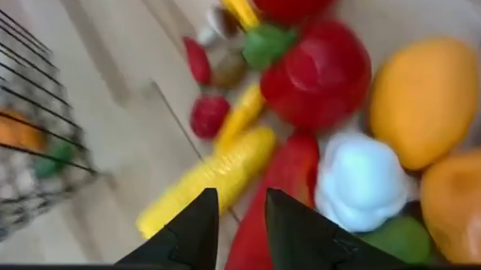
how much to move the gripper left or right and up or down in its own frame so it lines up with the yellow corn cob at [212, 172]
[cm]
left: 1, down: 3
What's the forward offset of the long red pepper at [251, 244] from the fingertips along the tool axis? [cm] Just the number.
7
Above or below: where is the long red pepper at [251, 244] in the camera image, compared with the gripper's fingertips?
below
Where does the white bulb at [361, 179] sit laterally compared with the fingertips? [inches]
right: 3
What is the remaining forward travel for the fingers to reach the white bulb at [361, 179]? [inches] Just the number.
2
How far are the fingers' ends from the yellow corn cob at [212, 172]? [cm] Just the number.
11
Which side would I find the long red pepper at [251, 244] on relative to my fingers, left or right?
right
